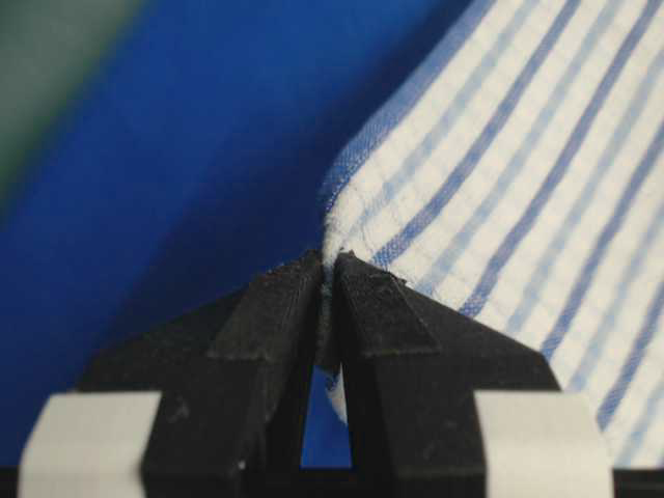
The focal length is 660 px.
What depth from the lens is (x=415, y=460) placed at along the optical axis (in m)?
0.07

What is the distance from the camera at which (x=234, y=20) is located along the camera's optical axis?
0.25 m

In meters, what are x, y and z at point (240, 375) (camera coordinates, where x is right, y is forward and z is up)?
(-0.011, 0.090, -0.018)

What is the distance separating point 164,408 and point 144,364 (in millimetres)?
12

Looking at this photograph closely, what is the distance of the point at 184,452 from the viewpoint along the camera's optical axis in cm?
7.3

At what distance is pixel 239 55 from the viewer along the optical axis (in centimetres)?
24.2

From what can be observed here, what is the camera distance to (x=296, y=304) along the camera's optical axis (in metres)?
0.12

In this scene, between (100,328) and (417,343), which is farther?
(100,328)

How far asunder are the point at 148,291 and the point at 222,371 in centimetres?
12.9

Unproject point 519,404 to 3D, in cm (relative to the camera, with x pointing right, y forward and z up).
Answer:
(2.3, 7.7, -1.9)

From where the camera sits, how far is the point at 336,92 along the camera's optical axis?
0.763 ft

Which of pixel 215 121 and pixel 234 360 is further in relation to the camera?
pixel 215 121

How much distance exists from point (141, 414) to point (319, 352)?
68 millimetres

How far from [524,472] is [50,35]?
217mm

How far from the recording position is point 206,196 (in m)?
0.22

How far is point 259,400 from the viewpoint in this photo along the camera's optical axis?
0.09 m

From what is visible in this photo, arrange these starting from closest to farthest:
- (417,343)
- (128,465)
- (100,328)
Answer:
(128,465)
(417,343)
(100,328)

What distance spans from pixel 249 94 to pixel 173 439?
179mm

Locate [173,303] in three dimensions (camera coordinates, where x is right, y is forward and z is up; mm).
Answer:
(-47, 210, -19)

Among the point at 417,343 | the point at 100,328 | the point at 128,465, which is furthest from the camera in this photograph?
the point at 100,328

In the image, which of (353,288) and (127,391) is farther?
(353,288)

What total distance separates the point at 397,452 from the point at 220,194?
16.0cm

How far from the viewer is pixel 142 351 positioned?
9.6 cm
